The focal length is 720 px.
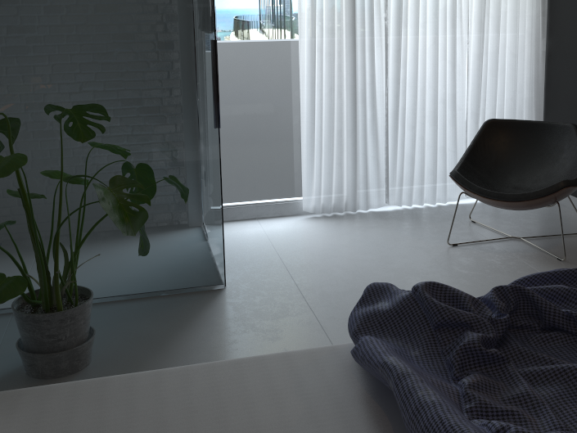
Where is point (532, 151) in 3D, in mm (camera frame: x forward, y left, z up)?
(4525, -1562, 414)

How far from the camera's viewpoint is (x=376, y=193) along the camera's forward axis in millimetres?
5073

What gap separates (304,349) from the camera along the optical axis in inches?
84.8

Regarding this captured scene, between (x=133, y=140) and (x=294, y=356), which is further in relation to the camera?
(x=133, y=140)

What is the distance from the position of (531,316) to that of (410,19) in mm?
3283

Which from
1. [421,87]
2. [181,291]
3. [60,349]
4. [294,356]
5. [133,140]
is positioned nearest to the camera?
[294,356]

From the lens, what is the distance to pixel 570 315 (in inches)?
75.8

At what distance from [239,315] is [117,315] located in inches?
22.8

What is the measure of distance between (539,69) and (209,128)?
275cm

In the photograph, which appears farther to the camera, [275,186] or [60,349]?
[275,186]

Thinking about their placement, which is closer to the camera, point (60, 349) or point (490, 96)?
point (60, 349)

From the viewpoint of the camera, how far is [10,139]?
110 inches

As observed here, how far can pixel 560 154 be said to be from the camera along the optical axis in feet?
14.4

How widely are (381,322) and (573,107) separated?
11.3ft

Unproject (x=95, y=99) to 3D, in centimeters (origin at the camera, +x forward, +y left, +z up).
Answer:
(344, 91, 55)

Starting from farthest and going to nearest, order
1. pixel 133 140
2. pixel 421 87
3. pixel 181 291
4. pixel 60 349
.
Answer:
pixel 421 87
pixel 181 291
pixel 133 140
pixel 60 349

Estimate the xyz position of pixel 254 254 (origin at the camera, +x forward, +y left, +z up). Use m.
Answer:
(4.31, 0.19, -0.22)

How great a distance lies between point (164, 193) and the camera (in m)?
3.63

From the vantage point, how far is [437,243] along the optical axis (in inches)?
173

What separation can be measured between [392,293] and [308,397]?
39 centimetres

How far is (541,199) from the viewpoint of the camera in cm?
392

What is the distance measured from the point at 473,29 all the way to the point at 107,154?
2.79m

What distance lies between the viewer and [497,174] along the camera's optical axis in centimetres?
450
